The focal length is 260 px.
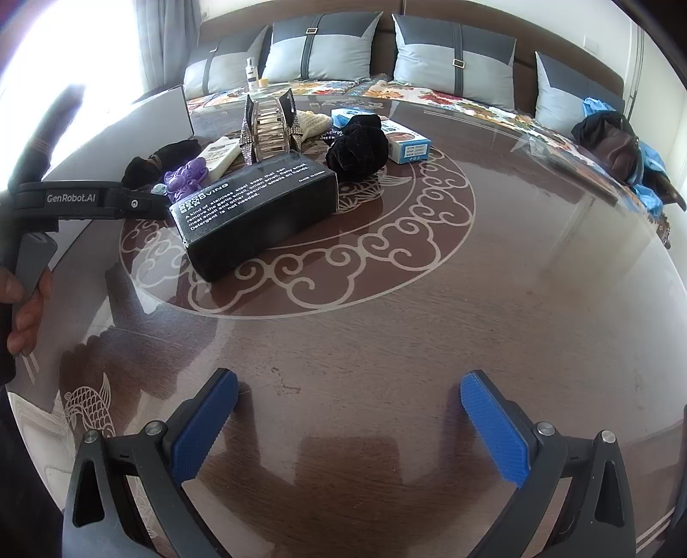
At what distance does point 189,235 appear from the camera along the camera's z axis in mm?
124

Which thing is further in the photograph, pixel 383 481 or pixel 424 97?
pixel 424 97

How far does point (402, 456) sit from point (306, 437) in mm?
41

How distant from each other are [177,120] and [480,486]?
52.9cm

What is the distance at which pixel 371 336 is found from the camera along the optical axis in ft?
0.42

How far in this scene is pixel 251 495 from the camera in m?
0.08

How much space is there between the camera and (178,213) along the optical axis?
0.14 meters

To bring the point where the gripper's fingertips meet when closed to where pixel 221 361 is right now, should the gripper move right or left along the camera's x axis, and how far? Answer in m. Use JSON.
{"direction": "left", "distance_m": 0.064}

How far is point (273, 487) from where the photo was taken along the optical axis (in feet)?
0.28

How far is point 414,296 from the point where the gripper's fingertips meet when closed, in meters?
0.05

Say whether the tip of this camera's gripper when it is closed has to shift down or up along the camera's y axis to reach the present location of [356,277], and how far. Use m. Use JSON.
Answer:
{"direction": "up", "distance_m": 0.046}

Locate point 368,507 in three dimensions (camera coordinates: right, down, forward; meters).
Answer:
(0.008, 0.086, 0.081)

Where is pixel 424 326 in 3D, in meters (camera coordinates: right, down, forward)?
(0.039, 0.016, 0.131)

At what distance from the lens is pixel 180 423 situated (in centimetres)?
6.5

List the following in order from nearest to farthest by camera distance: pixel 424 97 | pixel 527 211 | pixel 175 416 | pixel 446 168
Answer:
pixel 175 416 → pixel 527 211 → pixel 446 168 → pixel 424 97

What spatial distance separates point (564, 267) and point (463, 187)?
11.4 cm

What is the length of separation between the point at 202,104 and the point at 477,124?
45.72 inches

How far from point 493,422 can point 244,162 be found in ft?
0.96

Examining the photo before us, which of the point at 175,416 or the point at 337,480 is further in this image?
the point at 337,480

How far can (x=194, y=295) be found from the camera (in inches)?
5.60

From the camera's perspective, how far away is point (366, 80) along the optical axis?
859mm

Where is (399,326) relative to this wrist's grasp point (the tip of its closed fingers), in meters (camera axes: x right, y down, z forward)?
(0.025, -0.020, 0.002)

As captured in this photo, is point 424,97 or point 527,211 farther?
point 424,97

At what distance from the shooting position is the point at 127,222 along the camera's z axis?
0.20 metres

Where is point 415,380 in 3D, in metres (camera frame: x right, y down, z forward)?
(0.031, 0.039, 0.115)

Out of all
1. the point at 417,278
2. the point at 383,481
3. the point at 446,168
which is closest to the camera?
the point at 383,481

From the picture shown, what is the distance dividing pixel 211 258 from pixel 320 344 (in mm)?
78
